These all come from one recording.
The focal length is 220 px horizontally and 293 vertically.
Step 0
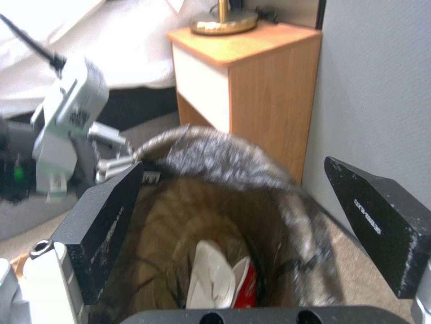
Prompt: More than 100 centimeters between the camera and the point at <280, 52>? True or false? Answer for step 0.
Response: False

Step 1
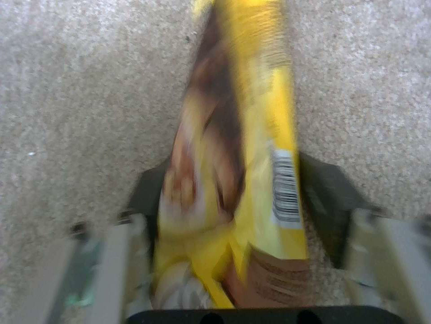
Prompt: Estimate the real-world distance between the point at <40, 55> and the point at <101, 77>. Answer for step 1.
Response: ~7.3 centimeters

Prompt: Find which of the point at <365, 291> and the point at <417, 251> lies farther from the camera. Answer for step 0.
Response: The point at <365, 291>

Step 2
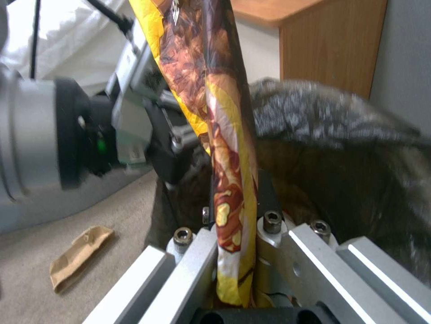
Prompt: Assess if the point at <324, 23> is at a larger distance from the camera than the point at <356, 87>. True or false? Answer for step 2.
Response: False

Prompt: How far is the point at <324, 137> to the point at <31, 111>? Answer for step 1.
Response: ~23.1 centimeters

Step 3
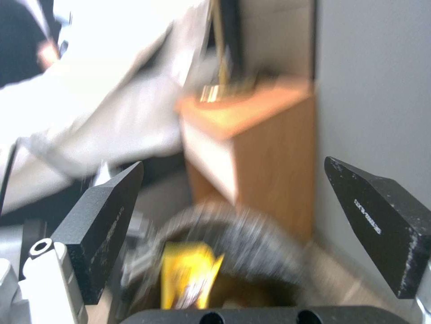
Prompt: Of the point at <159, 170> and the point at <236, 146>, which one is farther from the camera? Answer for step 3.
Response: The point at <159, 170>

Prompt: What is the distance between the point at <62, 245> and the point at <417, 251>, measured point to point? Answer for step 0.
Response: ~11.5 centimeters

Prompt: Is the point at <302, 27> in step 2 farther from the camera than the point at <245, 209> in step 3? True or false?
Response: False

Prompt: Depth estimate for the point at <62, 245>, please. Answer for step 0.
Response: ~7.0 centimeters

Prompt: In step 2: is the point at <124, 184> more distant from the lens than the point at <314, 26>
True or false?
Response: True

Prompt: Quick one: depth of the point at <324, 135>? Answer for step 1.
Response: ~13.4 centimeters

